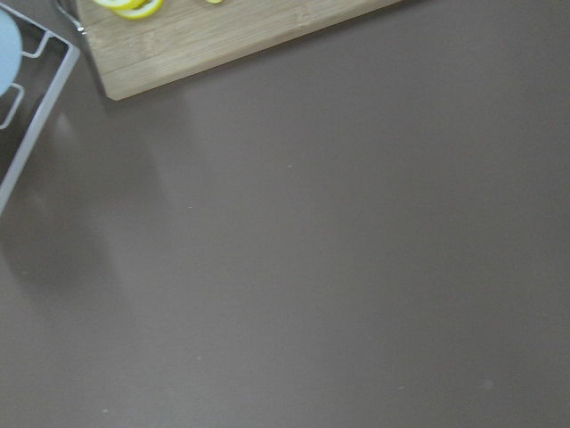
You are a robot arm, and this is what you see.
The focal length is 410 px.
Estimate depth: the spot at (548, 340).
Looks like 36.9 cm.
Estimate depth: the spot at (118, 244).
Looks like 38.8 cm.
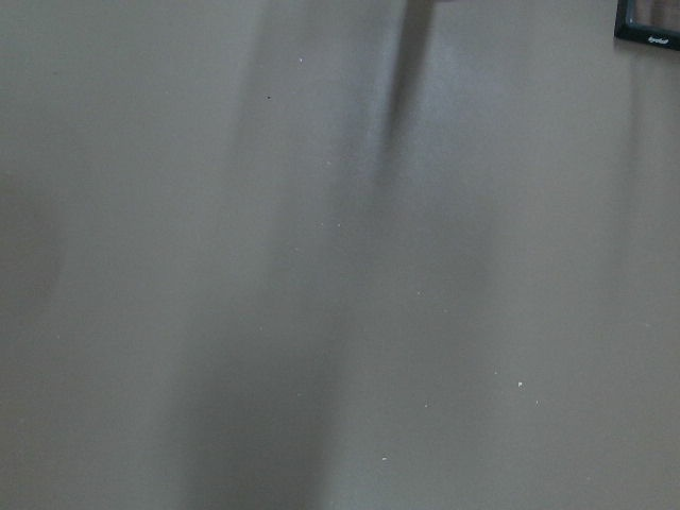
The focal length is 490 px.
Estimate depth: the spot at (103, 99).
Looks like 41.1 cm.
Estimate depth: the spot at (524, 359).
Looks like 37.3 cm.
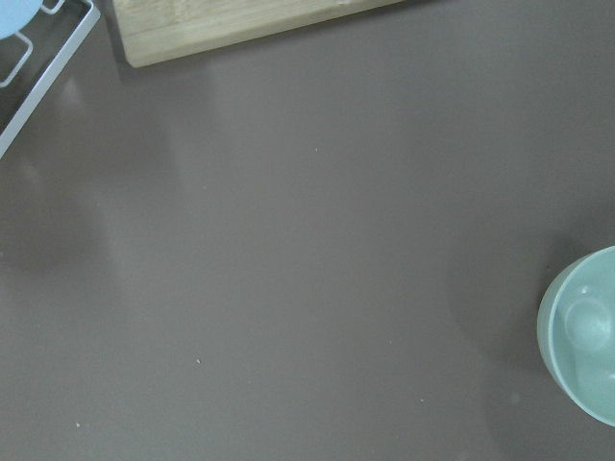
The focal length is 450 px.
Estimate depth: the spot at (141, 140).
Looks like 37.6 cm.
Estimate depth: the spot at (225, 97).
Looks like 37.9 cm.
